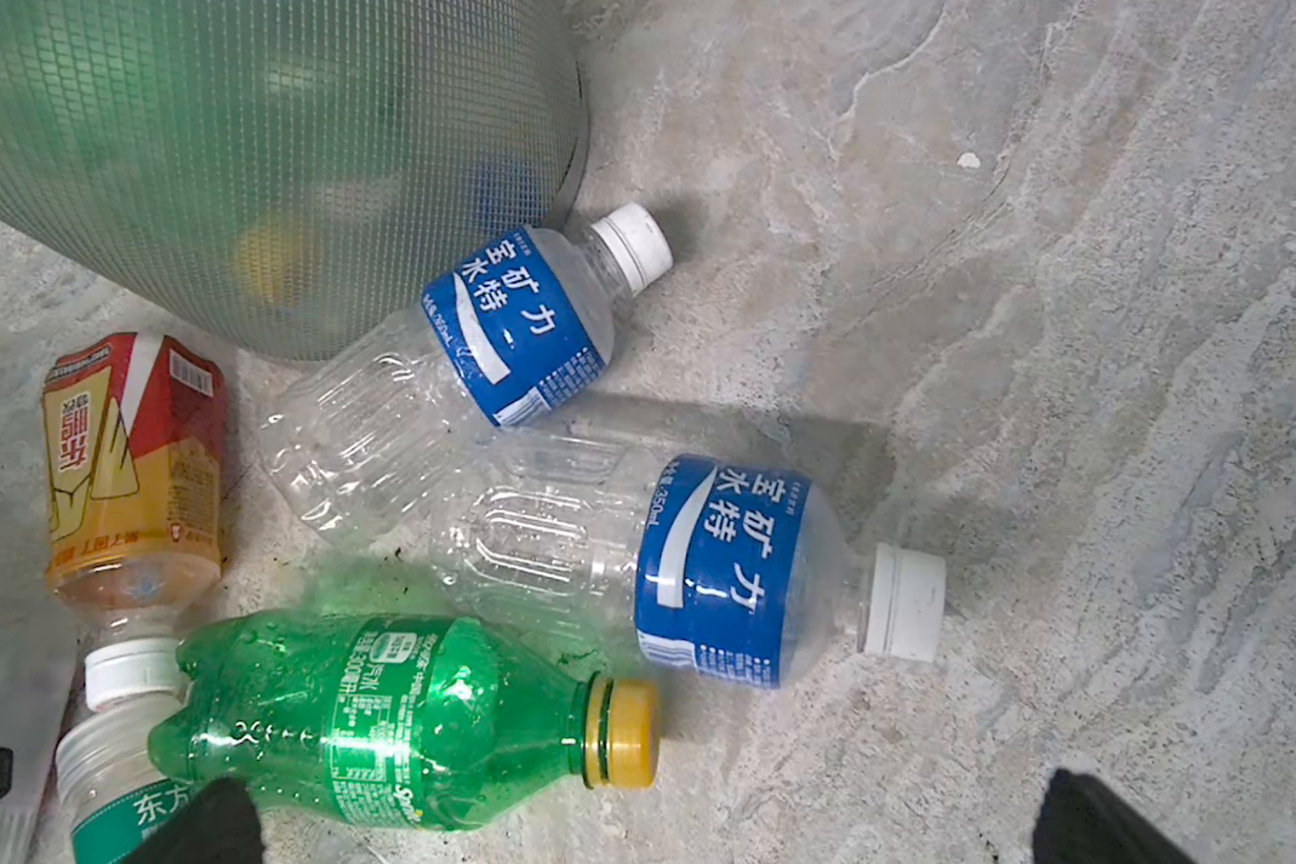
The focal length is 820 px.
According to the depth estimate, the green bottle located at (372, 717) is 24.5 cm from the camera.
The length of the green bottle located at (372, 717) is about 15.1 cm.
